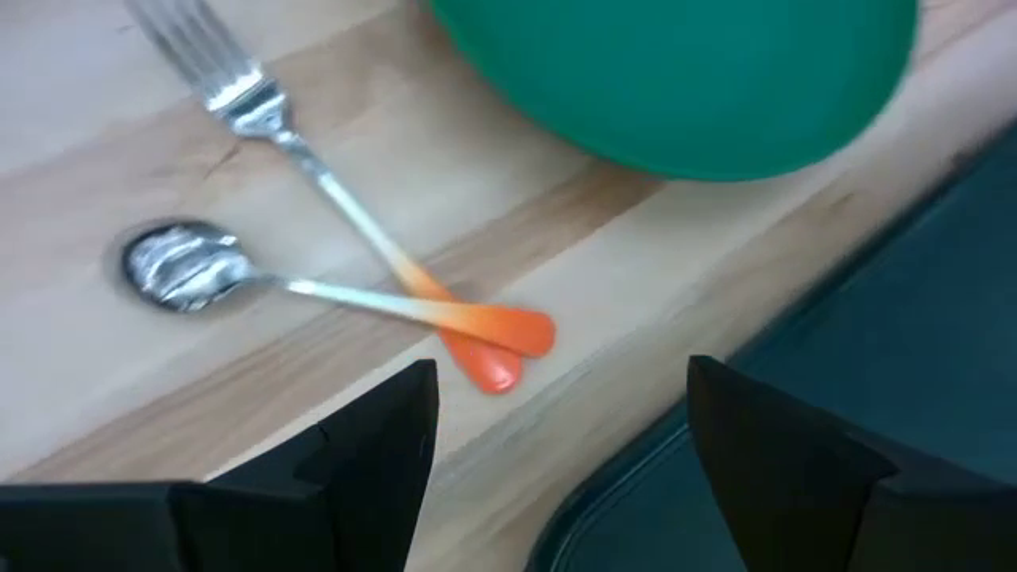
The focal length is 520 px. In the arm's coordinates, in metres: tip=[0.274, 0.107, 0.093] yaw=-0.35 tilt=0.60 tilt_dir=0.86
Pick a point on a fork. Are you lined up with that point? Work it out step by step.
Fork: pixel (288, 134)
Spot straight below the gripper: (474, 391)
Gap right in the picture ≈ -0.082 m
Gap up in the picture ≈ 0.109 m
Picture right, in the arm's axes = (cos(yaw), sin(yaw)) = (cos(-0.35), sin(-0.35)) = (0.939, -0.343)
Picture up, in the arm's axes = (-sin(yaw), cos(yaw)) = (0.343, 0.939)
Move = gap right * picture right + gap up * picture up = -0.082 * (0.939, -0.343) + 0.109 * (0.343, 0.939) = (-0.040, 0.130) m
New position = tip + move = (0.274, 0.107) + (-0.040, 0.130) = (0.234, 0.237) m
Length of the move = sqrt((-0.040)^2 + 0.130^2) = 0.136 m
Lined up (within 0.02 m)? 0.136 >= 0.02, so no
